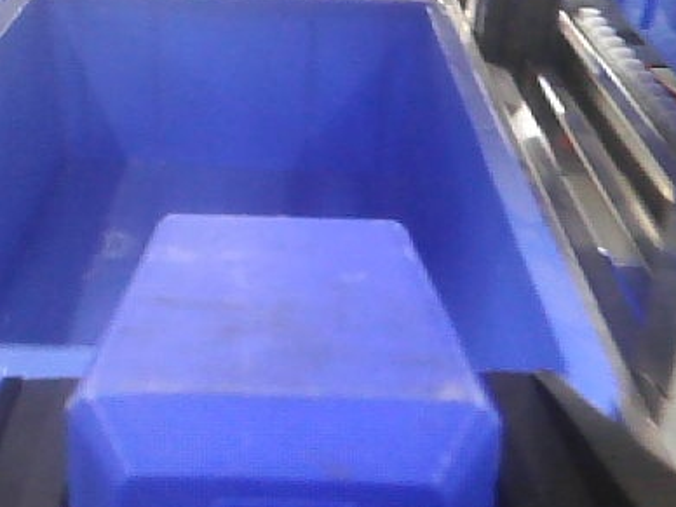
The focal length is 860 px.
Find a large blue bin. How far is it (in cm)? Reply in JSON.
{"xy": [283, 419], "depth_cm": 7.6}
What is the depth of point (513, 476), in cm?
8.8
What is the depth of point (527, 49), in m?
1.050
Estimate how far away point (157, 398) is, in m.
0.076
